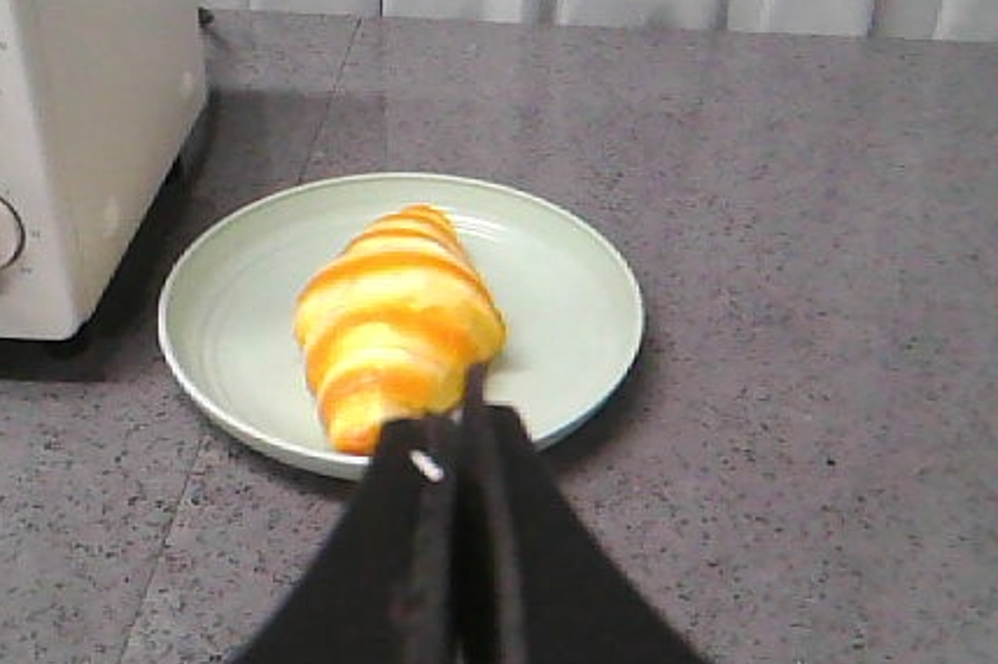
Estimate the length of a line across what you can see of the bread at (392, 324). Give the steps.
Real size ~ 7.7 cm
Edges: (306, 373), (481, 275)
Size in the image = sqrt((481 - 306)**2 + (373 - 275)**2) = 201 px
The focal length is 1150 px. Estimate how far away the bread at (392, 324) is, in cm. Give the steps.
Distance = focal length * real size / size in the image = 1150 * 7.7 / 201 = 44.1 cm
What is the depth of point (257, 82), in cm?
70.8
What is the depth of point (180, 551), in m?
0.390
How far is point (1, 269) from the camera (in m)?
0.424
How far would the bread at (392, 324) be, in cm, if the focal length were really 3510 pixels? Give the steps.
Distance = focal length * real size / size in the image = 3510 * 7.7 / 201 = 134.5 cm
